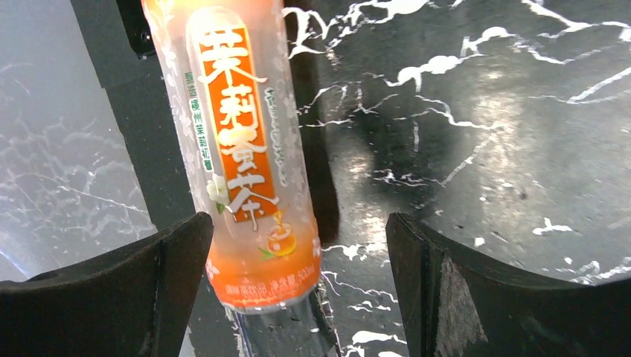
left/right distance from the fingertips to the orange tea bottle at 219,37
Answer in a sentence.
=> I need to move sideways to line up with the orange tea bottle at 219,37, and the move is 3.2 centimeters to the left.
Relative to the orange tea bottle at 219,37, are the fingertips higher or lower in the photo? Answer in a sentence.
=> In the photo, the fingertips appear lower than the orange tea bottle at 219,37.
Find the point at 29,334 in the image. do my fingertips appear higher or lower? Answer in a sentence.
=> The fingertips are higher in the image.
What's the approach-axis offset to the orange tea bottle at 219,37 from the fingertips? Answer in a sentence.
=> Along the tool axis, the orange tea bottle at 219,37 sits beyond the tool tip by 5.3 centimeters.
